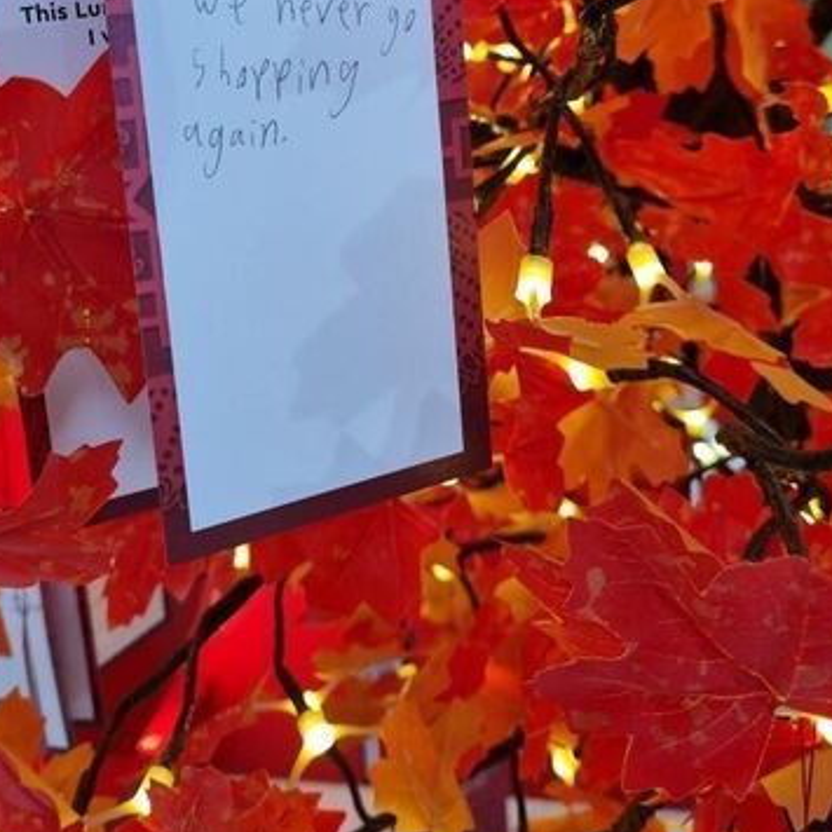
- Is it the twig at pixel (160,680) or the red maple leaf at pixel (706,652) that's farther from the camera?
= twig
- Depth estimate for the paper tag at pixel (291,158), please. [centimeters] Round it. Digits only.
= 37
